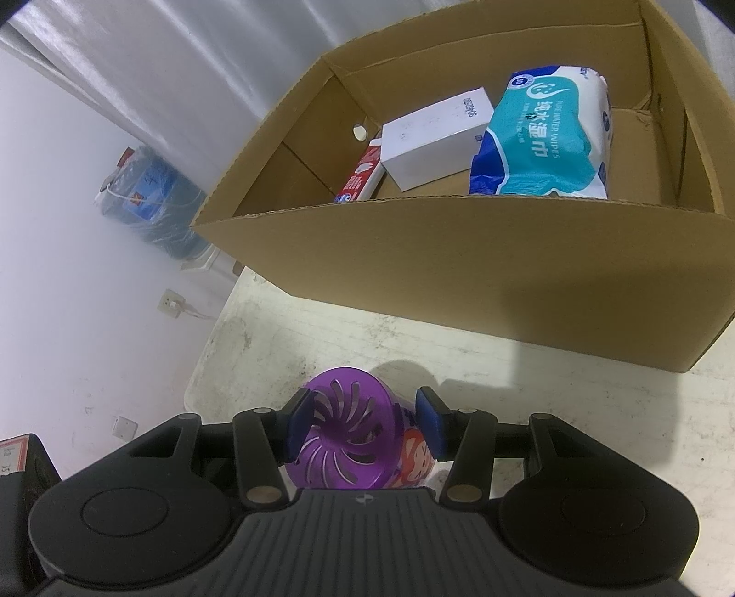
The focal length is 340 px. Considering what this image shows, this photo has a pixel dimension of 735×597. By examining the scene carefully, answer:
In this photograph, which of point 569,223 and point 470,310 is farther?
point 470,310

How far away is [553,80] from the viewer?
0.489 feet

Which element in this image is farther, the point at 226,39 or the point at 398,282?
the point at 226,39

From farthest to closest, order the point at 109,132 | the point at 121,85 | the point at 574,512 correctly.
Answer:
the point at 109,132 → the point at 121,85 → the point at 574,512

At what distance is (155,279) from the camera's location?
40.79 inches

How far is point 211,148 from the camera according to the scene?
2.029ft

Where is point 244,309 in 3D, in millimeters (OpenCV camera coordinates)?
(-125, -6, 334)

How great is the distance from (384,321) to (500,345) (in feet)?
0.265

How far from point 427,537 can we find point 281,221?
0.469 feet

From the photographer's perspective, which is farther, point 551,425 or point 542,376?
point 542,376

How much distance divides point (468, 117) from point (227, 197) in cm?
18.8

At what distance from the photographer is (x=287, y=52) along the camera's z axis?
0.407 meters

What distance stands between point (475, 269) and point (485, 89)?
0.724 feet

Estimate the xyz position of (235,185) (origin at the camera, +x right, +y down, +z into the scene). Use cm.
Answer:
(-10.0, -9.9, 23.5)

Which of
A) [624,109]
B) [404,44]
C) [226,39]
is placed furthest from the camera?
[226,39]

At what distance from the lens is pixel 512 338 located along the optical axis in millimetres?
171

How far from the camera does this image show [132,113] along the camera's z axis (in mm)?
564

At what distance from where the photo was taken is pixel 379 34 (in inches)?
8.73

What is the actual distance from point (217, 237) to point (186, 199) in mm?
841

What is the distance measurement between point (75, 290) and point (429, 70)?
1.162 meters

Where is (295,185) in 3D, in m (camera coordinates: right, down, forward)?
(-0.062, -0.112, 0.276)

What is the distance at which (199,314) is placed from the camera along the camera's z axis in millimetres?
1207

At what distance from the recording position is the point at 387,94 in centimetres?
28.8
